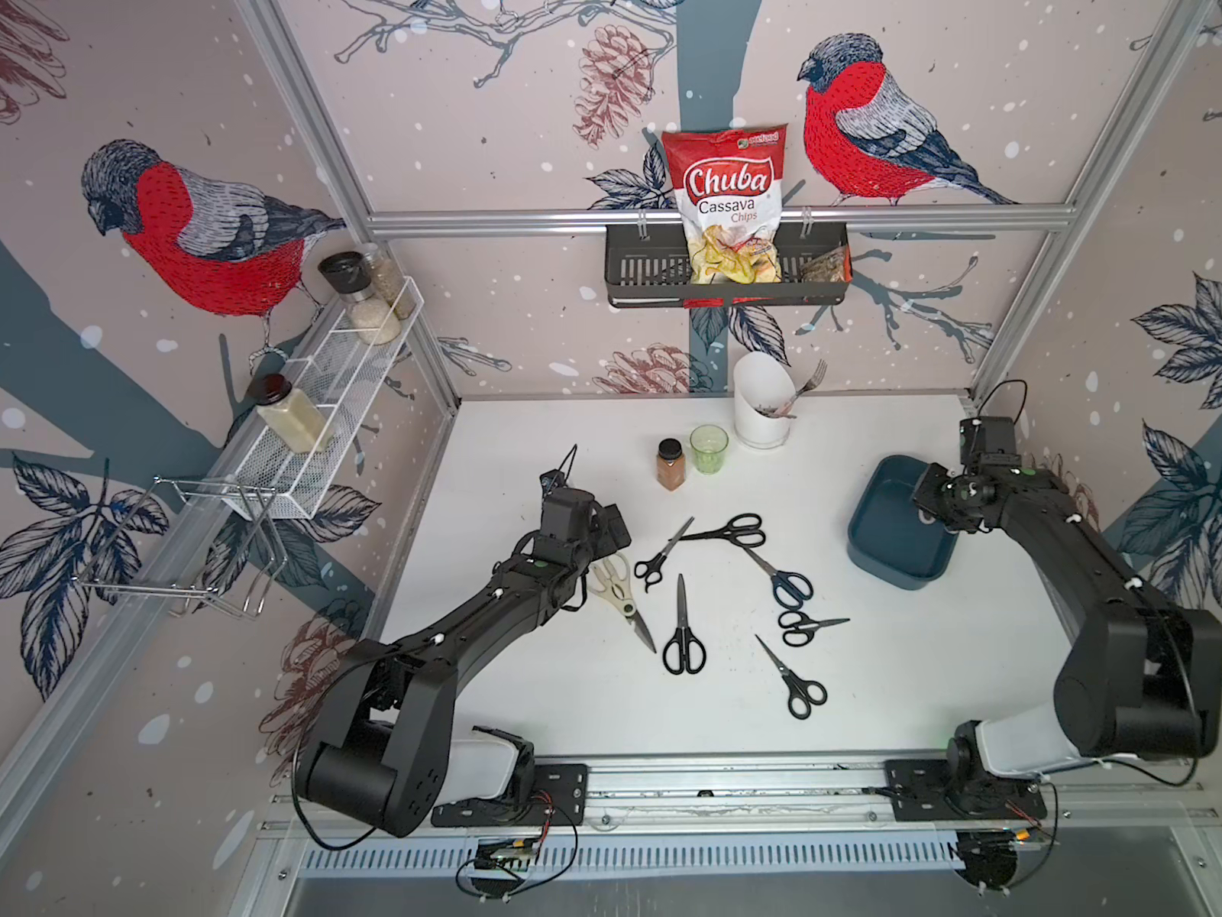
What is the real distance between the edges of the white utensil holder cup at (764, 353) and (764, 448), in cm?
19.0
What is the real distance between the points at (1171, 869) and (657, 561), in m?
0.799
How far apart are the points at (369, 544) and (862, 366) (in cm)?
103.8
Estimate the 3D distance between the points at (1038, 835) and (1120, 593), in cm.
43.7
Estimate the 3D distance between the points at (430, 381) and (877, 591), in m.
0.998
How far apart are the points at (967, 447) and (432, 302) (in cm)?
97.2
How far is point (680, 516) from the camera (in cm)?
103.7
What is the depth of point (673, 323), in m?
1.158
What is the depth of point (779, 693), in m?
0.835
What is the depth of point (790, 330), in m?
1.182
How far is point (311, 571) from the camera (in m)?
0.840
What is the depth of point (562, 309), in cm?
112.5
